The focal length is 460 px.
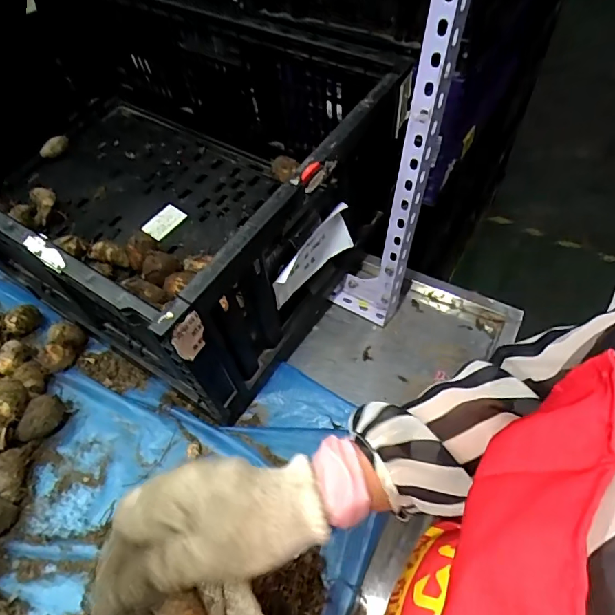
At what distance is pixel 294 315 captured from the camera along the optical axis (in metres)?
0.568

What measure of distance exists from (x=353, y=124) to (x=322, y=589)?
43.0 centimetres

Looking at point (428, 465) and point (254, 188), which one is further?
point (254, 188)

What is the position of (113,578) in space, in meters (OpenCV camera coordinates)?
(-0.111, 0.156, 0.267)

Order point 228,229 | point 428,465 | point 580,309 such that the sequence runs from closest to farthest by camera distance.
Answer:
1. point 428,465
2. point 228,229
3. point 580,309

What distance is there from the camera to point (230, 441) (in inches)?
19.67

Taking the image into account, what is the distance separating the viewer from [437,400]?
0.341 m

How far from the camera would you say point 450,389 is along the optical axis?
34.0 cm

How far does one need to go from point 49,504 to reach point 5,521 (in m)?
0.039

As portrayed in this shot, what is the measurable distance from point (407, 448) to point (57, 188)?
702 millimetres

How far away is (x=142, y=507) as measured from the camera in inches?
11.07

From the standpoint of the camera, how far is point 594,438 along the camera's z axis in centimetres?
20.1

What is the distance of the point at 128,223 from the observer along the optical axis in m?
0.706

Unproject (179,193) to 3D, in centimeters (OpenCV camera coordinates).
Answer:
(-19.6, -17.5, 71.3)

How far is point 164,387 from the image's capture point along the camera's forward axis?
54.7cm

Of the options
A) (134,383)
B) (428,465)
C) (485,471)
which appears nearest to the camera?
(485,471)

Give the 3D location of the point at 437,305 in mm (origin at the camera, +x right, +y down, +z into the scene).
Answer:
(178, -2, 639)

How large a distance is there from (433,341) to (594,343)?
33.0 cm

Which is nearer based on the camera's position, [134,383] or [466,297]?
[134,383]

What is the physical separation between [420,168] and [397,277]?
5.72 inches

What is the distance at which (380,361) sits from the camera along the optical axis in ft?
1.902

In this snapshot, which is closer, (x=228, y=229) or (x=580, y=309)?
(x=228, y=229)

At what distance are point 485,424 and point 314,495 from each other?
0.123 meters
